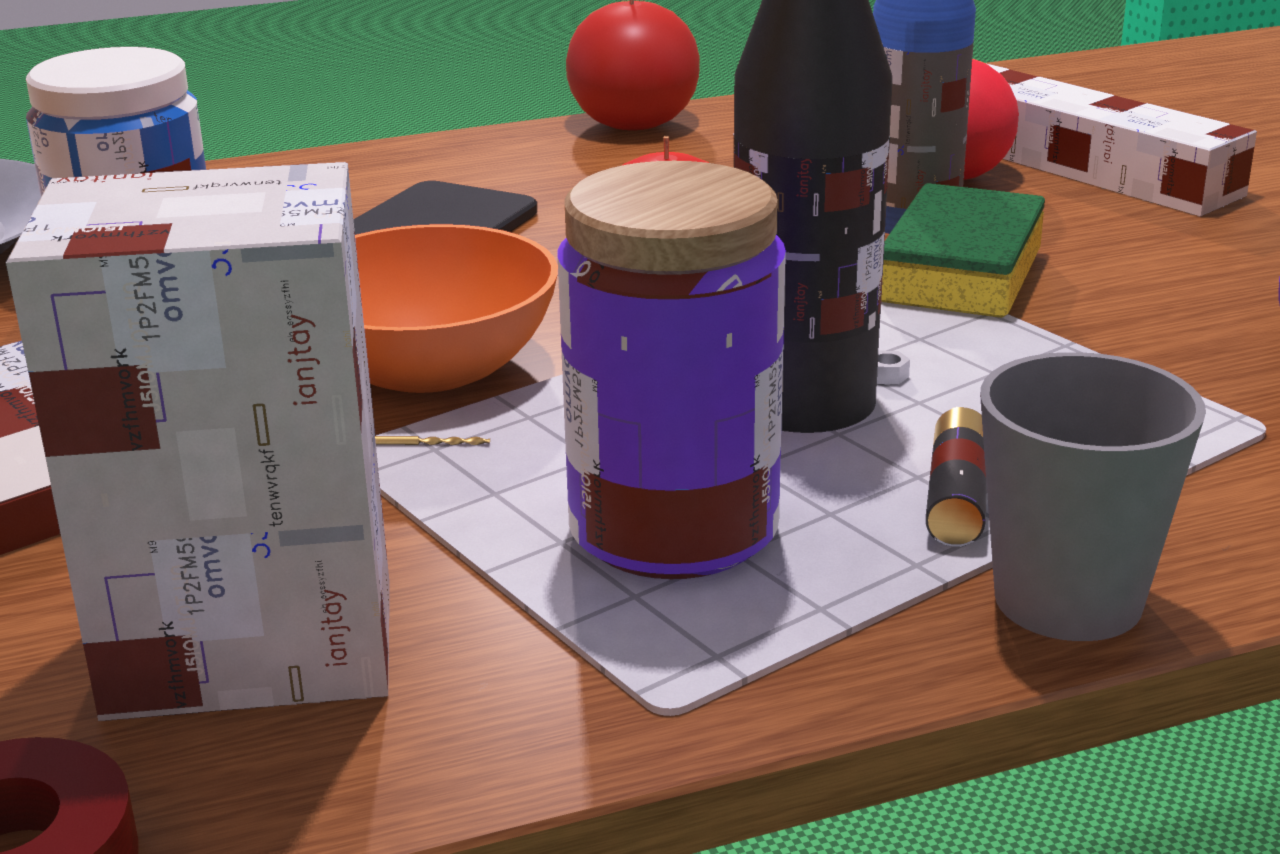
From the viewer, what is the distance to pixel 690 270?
54.5 cm

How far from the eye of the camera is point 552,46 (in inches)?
180.10

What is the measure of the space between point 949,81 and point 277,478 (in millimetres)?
472

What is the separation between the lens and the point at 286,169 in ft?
1.734

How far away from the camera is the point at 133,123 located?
2.601 feet

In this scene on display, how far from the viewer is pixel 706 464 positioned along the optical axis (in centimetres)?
57.5

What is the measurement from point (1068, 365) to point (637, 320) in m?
0.150

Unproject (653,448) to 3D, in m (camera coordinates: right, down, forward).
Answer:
(0.004, 0.007, 0.571)

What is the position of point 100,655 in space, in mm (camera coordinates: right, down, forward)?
(-165, 70, 528)

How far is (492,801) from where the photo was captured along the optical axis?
19.78 inches

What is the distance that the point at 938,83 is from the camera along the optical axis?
853 millimetres

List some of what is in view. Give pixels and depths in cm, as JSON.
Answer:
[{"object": "nut", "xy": [892, 368], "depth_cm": 72.9}, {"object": "sponge", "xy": [962, 249], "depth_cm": 79.3}]

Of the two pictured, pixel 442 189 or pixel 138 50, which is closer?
pixel 138 50

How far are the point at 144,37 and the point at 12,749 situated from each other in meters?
4.540

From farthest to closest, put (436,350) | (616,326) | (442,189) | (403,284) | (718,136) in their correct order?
(718,136)
(442,189)
(403,284)
(436,350)
(616,326)

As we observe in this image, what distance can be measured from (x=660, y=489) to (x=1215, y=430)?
0.824ft

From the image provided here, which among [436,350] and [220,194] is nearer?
[220,194]

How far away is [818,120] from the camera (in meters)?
0.635
